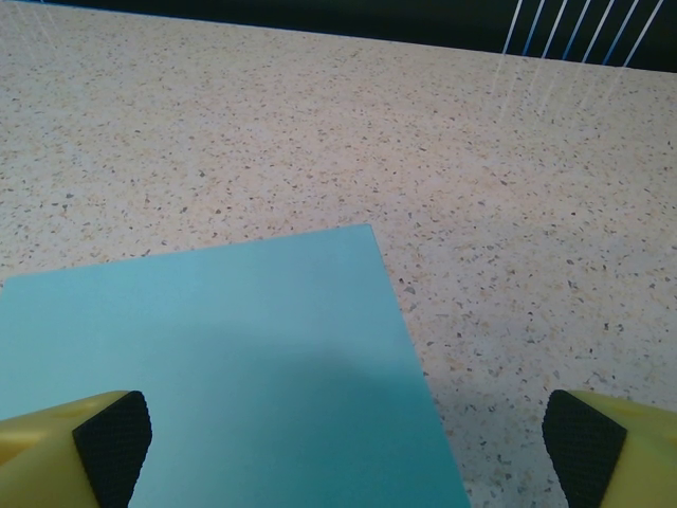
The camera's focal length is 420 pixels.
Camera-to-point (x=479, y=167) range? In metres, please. 0.271 m.
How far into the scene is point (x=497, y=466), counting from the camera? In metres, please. 0.158 m.
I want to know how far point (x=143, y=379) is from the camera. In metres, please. 0.176 m.
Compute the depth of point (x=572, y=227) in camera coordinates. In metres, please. 0.239 m.
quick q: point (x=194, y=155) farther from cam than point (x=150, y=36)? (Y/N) N.
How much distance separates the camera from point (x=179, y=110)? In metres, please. 0.306 m.
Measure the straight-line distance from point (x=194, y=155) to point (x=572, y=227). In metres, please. 0.239 m.
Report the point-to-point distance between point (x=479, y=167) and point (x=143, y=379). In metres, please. 0.228 m.
